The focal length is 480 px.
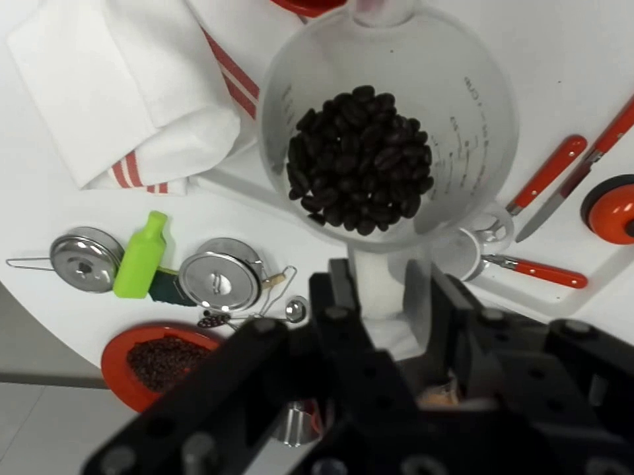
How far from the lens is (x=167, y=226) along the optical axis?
586 millimetres

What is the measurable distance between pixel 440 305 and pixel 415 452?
0.079 metres

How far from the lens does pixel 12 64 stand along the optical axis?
47.9 centimetres

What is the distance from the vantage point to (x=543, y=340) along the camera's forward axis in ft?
0.427

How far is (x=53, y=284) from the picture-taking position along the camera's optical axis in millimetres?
670

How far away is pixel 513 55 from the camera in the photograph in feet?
1.443

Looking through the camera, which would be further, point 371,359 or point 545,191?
point 545,191

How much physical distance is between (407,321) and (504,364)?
0.238 ft

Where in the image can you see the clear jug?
[479,158]

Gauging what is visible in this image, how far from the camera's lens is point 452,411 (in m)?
0.099

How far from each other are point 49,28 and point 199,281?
1.012 ft

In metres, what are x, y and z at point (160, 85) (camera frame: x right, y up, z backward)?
(-0.128, 0.124, -0.389)

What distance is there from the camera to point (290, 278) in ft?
2.038

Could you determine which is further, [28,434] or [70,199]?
[28,434]

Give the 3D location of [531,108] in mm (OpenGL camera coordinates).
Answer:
(199, 121, -465)

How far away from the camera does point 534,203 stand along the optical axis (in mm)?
501

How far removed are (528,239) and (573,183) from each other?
0.077 metres

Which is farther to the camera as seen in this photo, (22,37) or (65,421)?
(65,421)
